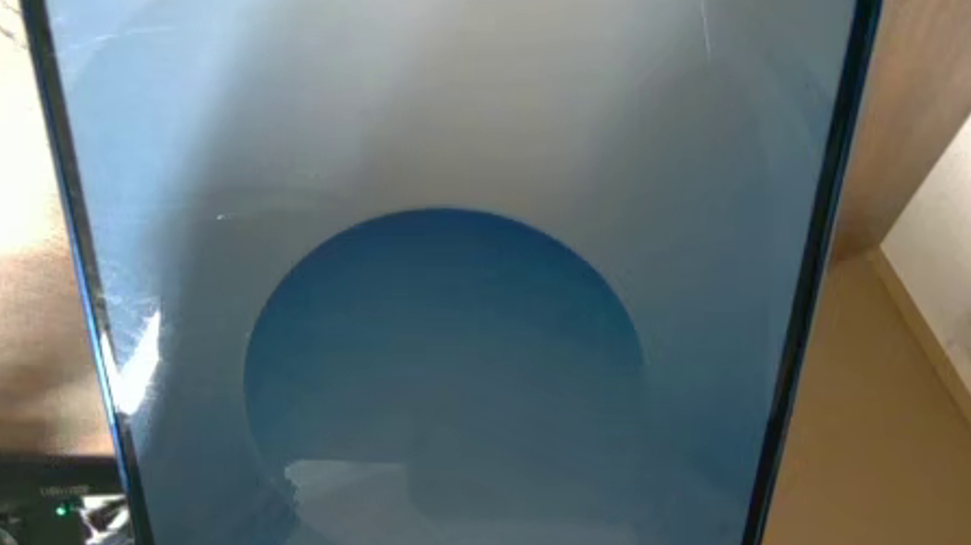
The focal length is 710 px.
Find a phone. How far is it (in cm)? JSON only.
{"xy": [448, 166], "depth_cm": 7.0}
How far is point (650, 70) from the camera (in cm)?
6.6
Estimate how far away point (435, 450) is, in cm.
8.1
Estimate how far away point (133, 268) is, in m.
0.072
